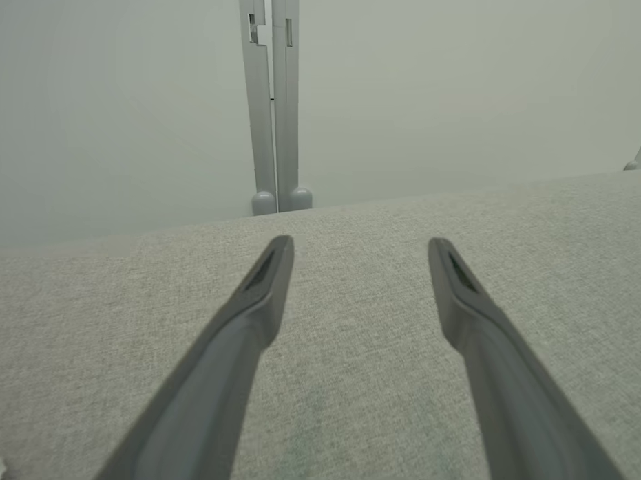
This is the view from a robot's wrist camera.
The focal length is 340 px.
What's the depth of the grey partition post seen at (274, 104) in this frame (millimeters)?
About 521 mm.
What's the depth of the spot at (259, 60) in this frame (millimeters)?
About 482 mm.
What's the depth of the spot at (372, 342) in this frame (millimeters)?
About 175 mm.
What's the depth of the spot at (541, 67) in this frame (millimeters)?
About 603 mm.
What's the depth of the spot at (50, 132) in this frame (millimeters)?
About 459 mm.
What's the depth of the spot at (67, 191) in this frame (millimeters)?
About 506 mm.
